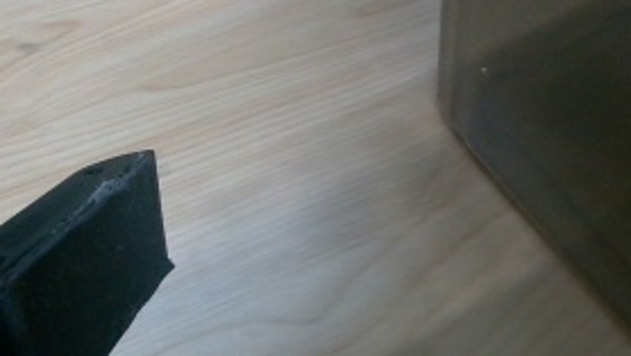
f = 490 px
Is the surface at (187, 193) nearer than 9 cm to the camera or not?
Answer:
No.
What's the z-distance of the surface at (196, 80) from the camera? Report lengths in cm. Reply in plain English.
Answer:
It's 19.6 cm away.
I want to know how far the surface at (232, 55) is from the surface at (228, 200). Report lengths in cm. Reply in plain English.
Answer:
Straight line: 6.6 cm.
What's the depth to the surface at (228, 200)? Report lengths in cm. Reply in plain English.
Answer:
16.9 cm from the camera.
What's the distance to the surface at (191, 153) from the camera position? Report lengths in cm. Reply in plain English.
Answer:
17.9 cm, roughly.
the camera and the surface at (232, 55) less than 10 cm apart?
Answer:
No.
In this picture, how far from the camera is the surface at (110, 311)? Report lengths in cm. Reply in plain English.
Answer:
7.9 cm.
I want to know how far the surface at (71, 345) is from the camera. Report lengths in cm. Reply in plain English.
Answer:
Roughly 7.0 cm.
